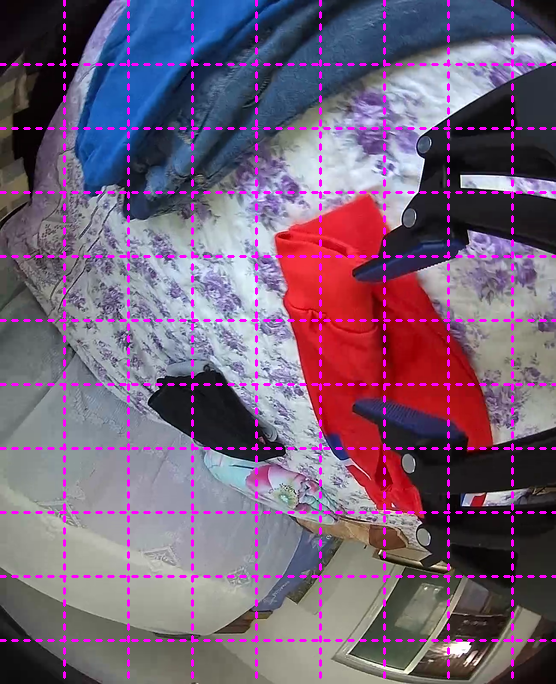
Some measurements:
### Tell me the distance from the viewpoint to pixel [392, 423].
8.8 centimetres, roughly.

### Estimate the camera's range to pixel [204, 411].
46.3 centimetres or so.

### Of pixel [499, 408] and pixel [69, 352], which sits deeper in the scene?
I think pixel [69, 352].

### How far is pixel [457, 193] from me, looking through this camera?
Estimated at 5.2 centimetres.

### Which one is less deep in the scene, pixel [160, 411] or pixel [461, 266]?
Pixel [461, 266], it seems.

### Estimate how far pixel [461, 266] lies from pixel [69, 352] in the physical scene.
Roughly 82.5 centimetres.

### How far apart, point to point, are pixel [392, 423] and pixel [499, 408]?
19.9 centimetres or so.

